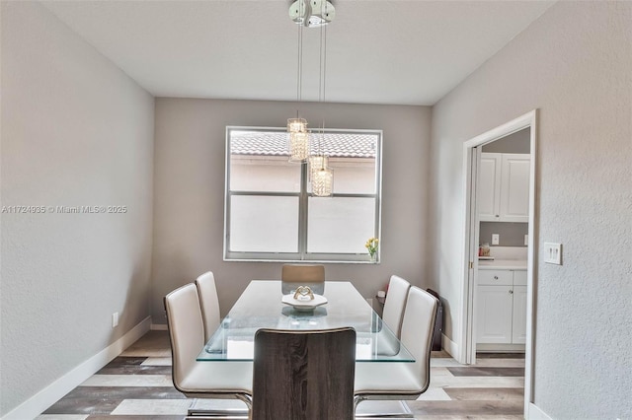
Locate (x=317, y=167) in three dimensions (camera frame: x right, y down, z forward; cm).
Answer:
(1, -31, 243)

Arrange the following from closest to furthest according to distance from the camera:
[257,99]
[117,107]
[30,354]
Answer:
1. [30,354]
2. [117,107]
3. [257,99]

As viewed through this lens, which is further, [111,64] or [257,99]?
[257,99]

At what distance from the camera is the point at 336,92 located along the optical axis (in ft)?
11.9

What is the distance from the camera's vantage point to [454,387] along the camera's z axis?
2.71 metres

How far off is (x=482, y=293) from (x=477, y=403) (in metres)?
1.11

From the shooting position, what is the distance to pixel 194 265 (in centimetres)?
394

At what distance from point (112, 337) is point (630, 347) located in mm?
3681

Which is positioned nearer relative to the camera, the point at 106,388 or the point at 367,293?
the point at 106,388

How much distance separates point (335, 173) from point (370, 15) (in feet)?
6.77

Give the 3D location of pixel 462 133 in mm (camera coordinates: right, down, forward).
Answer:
(1399, -730, 3268)

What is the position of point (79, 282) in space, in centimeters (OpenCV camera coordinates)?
(-181, 55, 262)

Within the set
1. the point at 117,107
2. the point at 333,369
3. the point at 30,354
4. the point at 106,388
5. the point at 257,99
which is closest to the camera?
the point at 333,369

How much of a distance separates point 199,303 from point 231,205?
1.85 metres

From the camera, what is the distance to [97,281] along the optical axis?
9.33ft

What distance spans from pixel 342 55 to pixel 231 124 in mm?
1707

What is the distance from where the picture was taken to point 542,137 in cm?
218

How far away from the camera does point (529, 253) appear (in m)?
2.25

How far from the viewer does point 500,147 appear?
3750 mm

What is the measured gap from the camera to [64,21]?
2.38 metres

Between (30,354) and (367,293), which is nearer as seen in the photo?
(30,354)

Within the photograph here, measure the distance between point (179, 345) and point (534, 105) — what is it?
2607mm

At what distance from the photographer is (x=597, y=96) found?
1753mm
